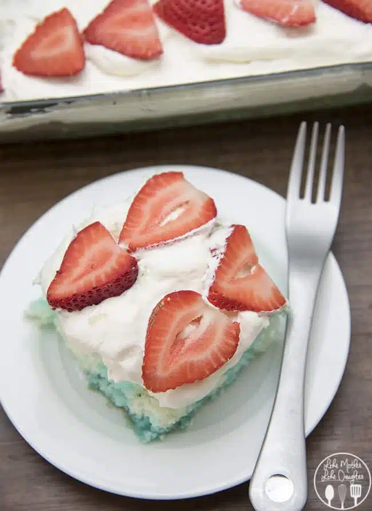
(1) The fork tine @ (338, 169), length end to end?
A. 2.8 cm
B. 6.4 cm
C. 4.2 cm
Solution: C
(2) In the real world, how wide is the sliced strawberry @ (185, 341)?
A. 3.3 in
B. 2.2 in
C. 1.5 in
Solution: C
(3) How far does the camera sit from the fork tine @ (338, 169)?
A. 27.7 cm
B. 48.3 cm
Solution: B
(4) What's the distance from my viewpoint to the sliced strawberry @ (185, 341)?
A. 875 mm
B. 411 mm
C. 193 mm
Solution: B
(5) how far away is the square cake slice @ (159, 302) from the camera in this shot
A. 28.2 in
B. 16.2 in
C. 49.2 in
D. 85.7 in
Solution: B
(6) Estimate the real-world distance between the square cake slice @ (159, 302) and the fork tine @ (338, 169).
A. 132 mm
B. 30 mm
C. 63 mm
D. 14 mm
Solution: A
